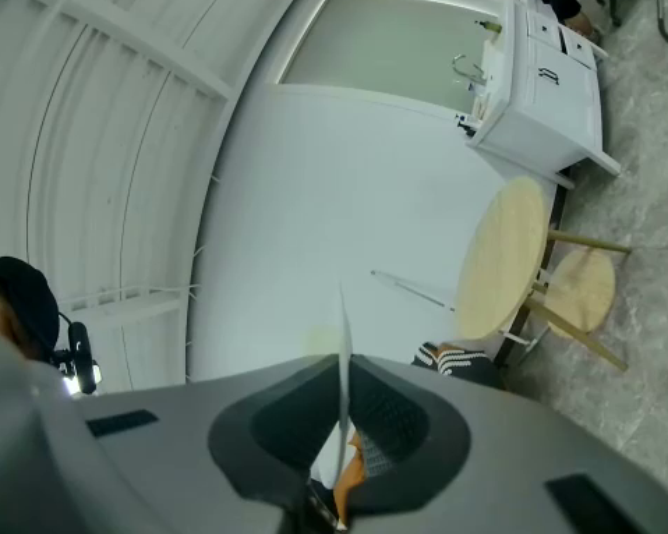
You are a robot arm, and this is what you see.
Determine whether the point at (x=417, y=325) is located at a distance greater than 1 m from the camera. yes
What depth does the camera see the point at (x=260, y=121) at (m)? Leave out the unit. 1.54
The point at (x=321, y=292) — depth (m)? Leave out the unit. 1.52
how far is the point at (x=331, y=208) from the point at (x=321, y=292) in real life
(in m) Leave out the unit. 0.60
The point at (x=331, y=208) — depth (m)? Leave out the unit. 1.43
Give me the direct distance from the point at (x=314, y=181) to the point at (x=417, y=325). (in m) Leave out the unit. 1.24
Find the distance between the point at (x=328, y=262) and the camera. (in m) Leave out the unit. 1.48
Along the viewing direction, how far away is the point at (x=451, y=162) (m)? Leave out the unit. 1.15
